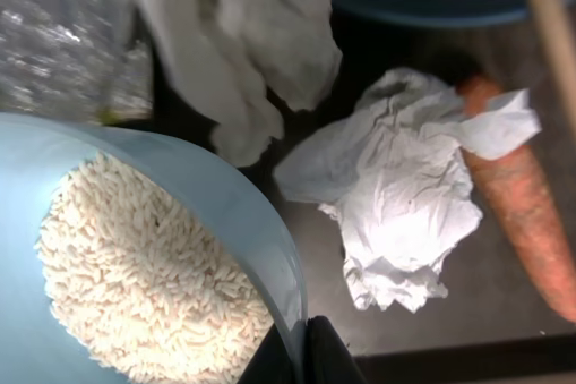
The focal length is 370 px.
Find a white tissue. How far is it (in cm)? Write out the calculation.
Position in the image: (377, 168)
Edges: (344, 243), (526, 94)
Apparent size = sqrt((526 - 344)^2 + (243 - 94)^2) = 235 px
Real size: about 8.0 cm
Distance = focal length * real size / apparent size = 370 * 8.0 / 235 = 12.6 cm
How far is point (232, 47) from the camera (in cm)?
12.4
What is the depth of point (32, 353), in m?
0.116
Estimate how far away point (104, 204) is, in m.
0.109
